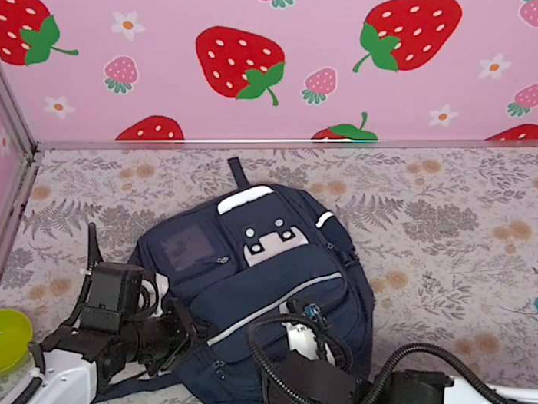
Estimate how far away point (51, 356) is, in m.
0.599
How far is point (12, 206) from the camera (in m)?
1.202
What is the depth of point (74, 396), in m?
0.572
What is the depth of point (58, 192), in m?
1.164
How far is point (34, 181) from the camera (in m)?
1.182
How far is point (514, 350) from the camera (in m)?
0.940
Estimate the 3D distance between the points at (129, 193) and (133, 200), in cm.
2.4
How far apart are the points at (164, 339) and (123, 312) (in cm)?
8.0
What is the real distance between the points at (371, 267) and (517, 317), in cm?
26.5
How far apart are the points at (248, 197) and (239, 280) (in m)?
0.197
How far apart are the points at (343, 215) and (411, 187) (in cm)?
17.0
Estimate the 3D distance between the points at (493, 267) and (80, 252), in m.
0.779
